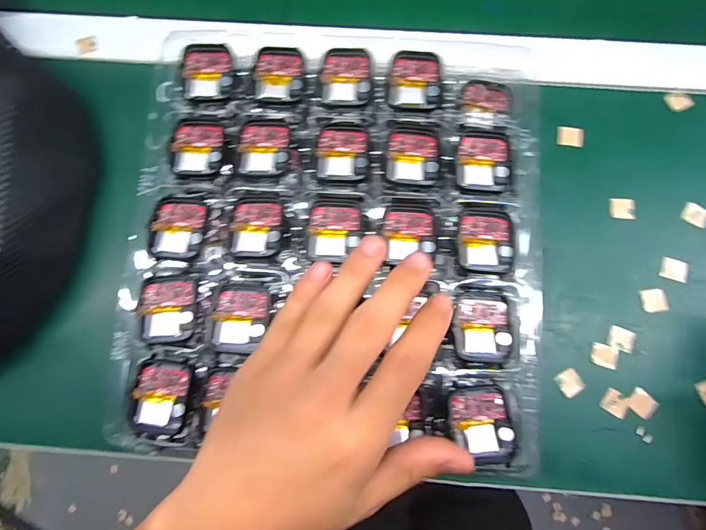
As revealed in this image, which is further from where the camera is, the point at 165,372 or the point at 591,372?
the point at 591,372

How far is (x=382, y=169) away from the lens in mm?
281

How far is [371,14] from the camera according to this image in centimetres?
101.3

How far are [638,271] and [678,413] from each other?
0.10 m

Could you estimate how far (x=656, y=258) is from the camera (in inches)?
11.97

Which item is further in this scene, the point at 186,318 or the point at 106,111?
the point at 106,111

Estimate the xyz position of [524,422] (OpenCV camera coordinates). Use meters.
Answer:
(0.109, 0.099, 0.263)

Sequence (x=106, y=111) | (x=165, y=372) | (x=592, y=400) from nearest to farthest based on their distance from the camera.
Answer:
1. (x=165, y=372)
2. (x=592, y=400)
3. (x=106, y=111)

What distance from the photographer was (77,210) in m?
0.31

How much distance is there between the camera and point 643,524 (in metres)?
0.93

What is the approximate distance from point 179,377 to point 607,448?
11.22 inches

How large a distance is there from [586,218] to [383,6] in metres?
0.92

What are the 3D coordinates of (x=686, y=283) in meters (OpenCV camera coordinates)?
(0.240, 0.013, 0.299)

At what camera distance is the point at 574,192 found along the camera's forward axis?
31.4 cm

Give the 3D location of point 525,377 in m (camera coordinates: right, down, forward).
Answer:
(0.111, 0.072, 0.268)

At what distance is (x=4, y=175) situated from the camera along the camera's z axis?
26.6cm

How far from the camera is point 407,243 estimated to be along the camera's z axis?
27.2cm

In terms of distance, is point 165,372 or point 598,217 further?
point 598,217

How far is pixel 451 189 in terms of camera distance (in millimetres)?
278

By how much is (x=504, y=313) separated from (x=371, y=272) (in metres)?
0.10

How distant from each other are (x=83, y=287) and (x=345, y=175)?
0.718ft

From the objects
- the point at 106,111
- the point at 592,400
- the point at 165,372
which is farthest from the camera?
the point at 106,111
